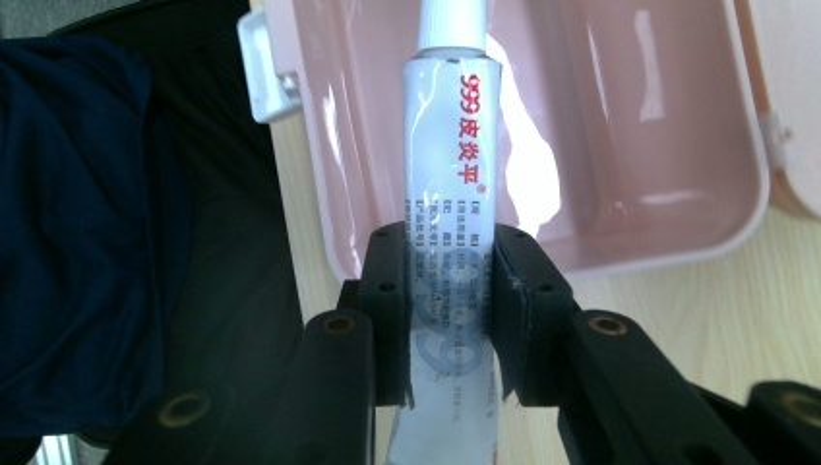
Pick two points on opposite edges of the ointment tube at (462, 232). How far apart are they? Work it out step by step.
Actual span ≈ 1.9 cm
Opposite edges: (408, 232), (493, 233)
Span in pixels = √((493 − 408)² + (233 − 232)²) = 85 px
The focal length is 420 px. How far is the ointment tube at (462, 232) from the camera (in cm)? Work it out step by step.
Distance from the camera = focal length × actual span / span in pixels = 420 × 1.9 / 85 = 9.4 cm
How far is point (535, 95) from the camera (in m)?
0.273
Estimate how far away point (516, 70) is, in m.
0.274
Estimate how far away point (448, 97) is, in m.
0.088
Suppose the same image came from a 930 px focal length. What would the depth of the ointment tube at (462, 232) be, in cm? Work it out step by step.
Distance from the camera = focal length × actual span / span in pixels = 930 × 1.9 / 85 = 20.8 cm
